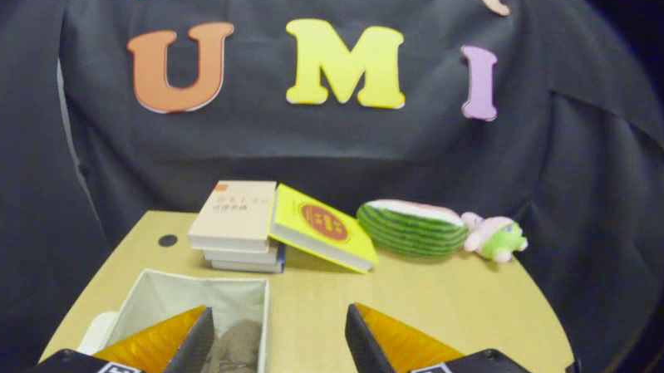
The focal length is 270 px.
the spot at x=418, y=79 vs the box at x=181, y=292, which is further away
spot at x=418, y=79
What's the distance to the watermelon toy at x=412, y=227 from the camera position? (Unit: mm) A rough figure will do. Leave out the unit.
614
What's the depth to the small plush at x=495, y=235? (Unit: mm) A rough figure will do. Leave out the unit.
633
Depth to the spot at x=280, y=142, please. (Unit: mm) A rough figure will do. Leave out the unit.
756
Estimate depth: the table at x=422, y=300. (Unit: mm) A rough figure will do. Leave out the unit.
528
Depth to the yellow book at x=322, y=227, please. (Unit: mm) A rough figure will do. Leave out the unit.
579
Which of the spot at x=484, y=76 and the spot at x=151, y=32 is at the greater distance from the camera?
spot at x=484, y=76
